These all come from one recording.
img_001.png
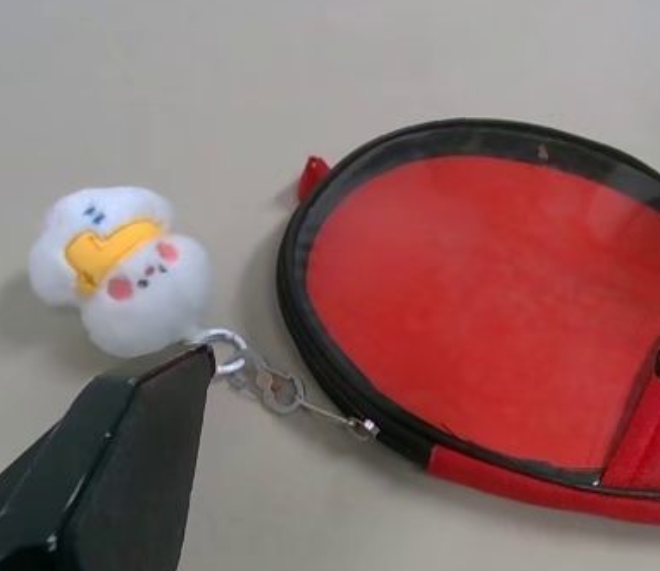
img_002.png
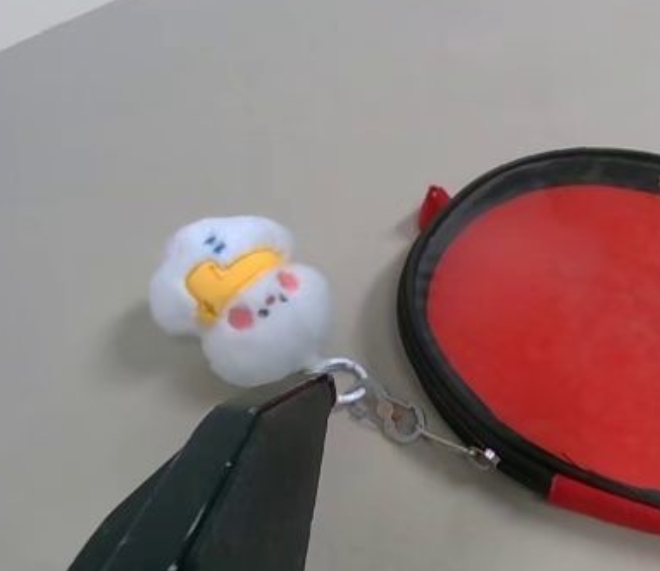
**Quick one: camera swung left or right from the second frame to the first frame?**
right

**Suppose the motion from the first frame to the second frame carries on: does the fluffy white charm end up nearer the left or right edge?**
right

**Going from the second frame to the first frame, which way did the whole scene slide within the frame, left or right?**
left

